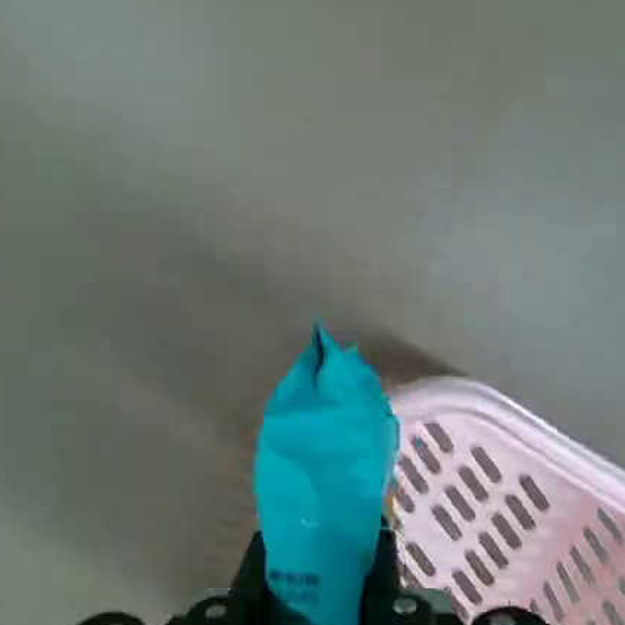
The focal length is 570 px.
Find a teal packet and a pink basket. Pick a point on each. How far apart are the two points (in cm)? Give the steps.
Teal packet: pixel (330, 434), depth ≈ 13.0 cm
Pink basket: pixel (512, 515), depth ≈ 42.3 cm
Offset across the image ≈ 15.7 cm
Depth offset = 42.3 - 13.0 = 29.3 cm
Straight-line distance = √(offset across the image² + depth offset²) = √(15.7² + 29.3²) = 33.2 cm
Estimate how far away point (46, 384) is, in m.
0.44
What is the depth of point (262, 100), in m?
0.39
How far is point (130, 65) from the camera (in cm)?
39.8
